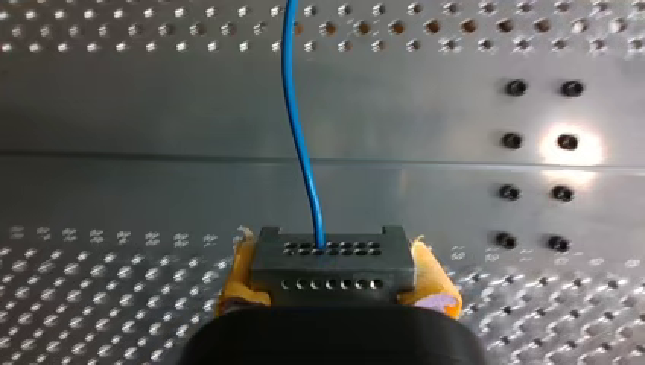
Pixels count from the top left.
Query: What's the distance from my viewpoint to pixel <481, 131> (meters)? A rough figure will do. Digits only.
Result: 0.27
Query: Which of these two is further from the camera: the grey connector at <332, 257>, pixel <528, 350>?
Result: pixel <528, 350>
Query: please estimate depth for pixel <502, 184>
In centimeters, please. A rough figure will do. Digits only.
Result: 27
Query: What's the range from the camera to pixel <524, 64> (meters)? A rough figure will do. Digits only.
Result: 0.26
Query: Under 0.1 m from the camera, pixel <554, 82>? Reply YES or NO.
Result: NO
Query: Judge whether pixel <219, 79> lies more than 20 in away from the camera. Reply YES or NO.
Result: NO
